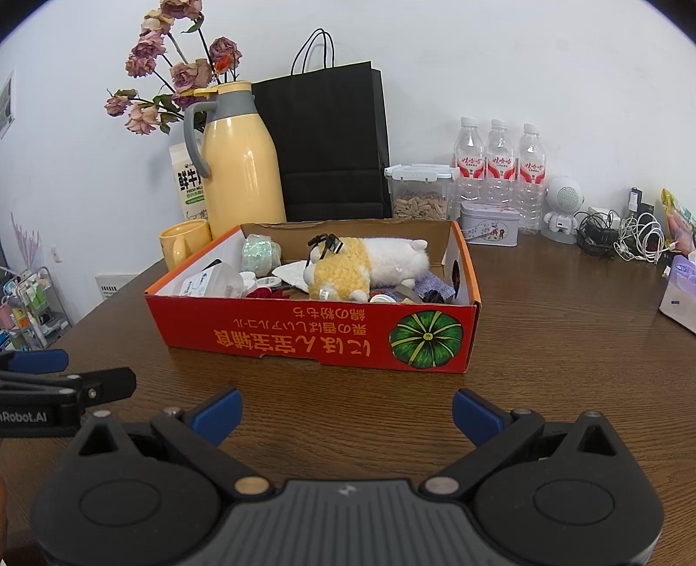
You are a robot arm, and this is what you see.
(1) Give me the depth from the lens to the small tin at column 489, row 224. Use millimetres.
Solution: roughly 504 mm
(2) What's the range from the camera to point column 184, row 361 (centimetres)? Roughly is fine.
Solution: roughly 31 cm
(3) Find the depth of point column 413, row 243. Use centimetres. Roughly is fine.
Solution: roughly 31 cm
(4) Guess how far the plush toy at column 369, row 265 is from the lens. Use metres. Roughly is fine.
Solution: roughly 0.31 m
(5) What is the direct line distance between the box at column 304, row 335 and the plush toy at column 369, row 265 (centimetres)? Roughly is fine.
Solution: roughly 9 cm
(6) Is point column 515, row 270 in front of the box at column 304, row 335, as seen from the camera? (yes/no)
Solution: no
